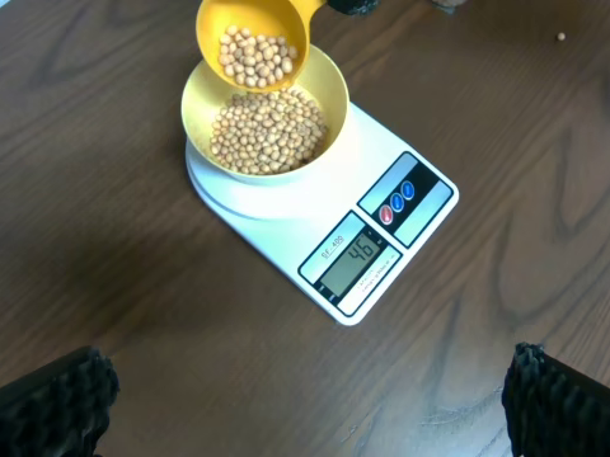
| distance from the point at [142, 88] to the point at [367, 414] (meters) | 0.35 |
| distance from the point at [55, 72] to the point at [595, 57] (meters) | 0.54 |
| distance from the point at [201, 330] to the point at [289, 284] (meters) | 0.08 |
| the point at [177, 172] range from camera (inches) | 14 |
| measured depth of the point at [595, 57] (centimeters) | 41 |
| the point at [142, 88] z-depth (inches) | 16 |
